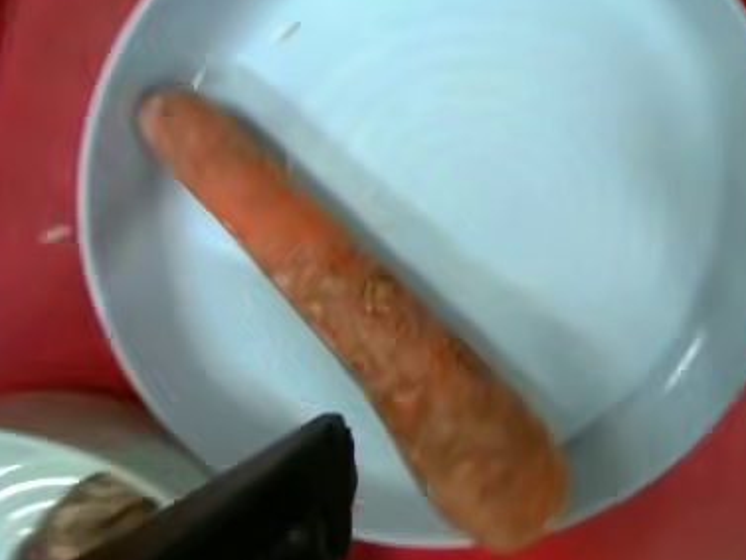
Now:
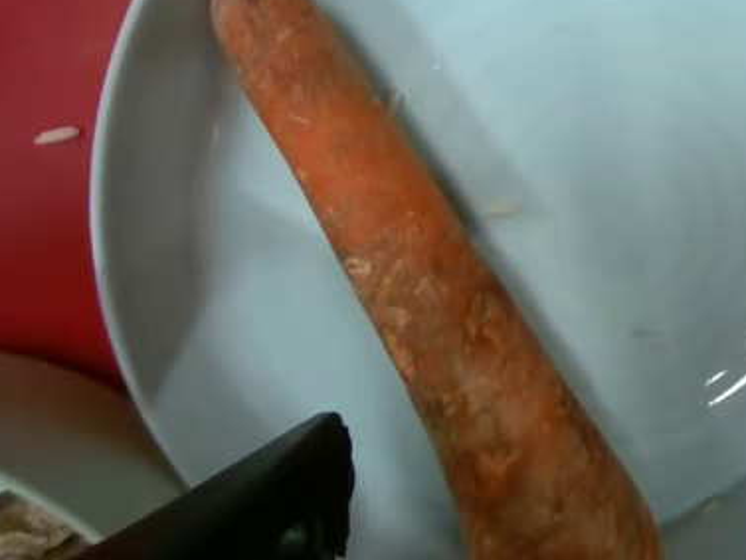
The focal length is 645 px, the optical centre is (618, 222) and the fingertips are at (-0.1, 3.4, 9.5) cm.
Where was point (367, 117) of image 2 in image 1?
[263, 177]
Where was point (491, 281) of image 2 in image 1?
[381, 272]
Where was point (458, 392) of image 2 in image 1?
[368, 353]
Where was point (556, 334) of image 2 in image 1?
[449, 303]
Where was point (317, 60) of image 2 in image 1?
[220, 146]
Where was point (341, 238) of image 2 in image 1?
[265, 263]
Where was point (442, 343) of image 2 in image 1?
[348, 320]
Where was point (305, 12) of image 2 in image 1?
[205, 115]
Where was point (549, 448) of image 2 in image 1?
[442, 380]
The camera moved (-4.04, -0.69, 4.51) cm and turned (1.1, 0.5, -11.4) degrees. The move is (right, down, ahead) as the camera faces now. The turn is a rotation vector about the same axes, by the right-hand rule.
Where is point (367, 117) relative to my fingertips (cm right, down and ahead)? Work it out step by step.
Match in image 1: (263, 177)
Lens distortion: small
Without the rotation = (263, 177) rotated by (-1.1, -0.5, 11.4) degrees = (271, 119)
Disparity in x = 271 - 367 = -96 px
Pixels from centre = 271 - 618 = -347 px
Depth = (focal length * move right - pixels from centre * move ahead) / disparity = (645 * (-4.04) - (-347) * 4.51) / (-96) = (-2605.8 - (-1564.97)) / (-96) = -1040.83 / (-96) = 10.8 cm
Right of the camera = (x - centre x) * depth / focal length = (367 - 618) * 10.8 / 645 = -4.2 cm
Down from the camera = (y - centre y) * depth / focal length = (117 - 222) * 10.8 / 645 = -1.8 cm
Offset = (right, down, depth) - fingertips = (-4.2, -1.8, 10.8) - (-0.1, 3.4, 9.5) = (-4.1, -5.2, 1.3) cm
Between the fingers? no
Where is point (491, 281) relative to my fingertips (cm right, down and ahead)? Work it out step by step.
Match in image 1: (381, 272)
Lens distortion: small
Without the rotation = (381, 272) rotated by (-1.1, -0.5, 11.4) degrees = (368, 236)
Disparity in x = 368 - 491 = -123 px
Pixels from centre = 368 - 618 = -250 px
Depth = (focal length * move right - pixels from centre * move ahead) / disparity = (645 * (-4.04) - (-250) * 4.51) / (-123) = (-2605.8 - (-1127.5)) / (-123) = -1478.3 / (-123) = 12.0 cm
Right of the camera = (x - centre x) * depth / focal length = (491 - 618) * 12.0 / 645 = -2.4 cm
Down from the camera = (y - centre y) * depth / focal length = (281 - 222) * 12.0 / 645 = 1.1 cm
Offset = (right, down, depth) - fingertips = (-2.4, 1.1, 12.0) - (-0.1, 3.4, 9.5) = (-2.3, -2.3, 2.5) cm
Between the fingers? no
